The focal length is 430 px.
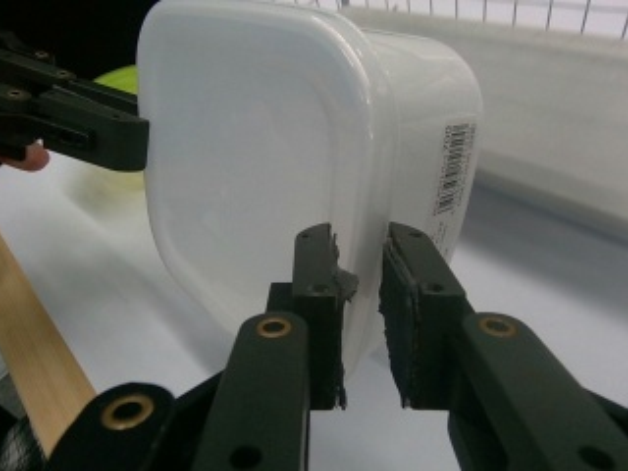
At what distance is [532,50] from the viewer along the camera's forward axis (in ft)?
1.01

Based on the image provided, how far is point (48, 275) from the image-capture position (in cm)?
32.2

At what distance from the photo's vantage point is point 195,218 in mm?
189

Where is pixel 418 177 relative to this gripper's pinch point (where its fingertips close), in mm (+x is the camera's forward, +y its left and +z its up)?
(9, -19, 23)

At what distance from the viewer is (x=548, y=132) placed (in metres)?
0.26

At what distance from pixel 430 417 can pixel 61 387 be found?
0.23 m

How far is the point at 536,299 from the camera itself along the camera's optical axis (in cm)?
21.0

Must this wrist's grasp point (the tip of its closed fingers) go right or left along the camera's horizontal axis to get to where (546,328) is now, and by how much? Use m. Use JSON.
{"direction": "right", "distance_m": 0.100}

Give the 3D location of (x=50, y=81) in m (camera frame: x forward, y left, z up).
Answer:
(0.187, 0.115, 0.067)

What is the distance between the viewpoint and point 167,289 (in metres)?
0.28

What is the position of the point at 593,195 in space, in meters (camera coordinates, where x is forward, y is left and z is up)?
(0.219, -0.146, 0.021)

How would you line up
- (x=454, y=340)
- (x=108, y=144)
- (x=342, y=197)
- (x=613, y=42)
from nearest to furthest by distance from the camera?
(x=454, y=340) → (x=342, y=197) → (x=108, y=144) → (x=613, y=42)

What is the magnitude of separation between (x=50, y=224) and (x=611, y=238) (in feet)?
1.32

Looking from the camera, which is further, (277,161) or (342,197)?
(277,161)

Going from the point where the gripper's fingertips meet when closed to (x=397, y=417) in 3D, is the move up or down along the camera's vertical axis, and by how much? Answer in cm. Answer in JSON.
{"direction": "down", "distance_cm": 7.7}

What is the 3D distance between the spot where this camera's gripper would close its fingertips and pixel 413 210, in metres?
0.03

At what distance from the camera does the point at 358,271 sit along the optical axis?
10.7cm

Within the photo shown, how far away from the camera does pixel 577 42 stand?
0.30m

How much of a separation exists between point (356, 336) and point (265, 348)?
6.0 cm

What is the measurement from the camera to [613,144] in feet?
0.78

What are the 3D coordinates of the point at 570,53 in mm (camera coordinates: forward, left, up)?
(294, -180, 128)

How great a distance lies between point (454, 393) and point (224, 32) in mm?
124

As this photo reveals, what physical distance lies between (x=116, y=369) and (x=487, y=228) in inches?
9.19

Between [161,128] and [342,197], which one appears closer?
[342,197]

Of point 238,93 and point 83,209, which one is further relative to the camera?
point 83,209

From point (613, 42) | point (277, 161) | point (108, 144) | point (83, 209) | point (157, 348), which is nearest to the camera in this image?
point (277, 161)
